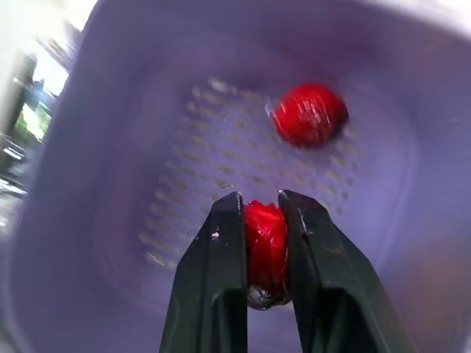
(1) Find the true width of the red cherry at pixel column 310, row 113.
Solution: 0.032 m
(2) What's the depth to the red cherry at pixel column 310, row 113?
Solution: 0.146 m
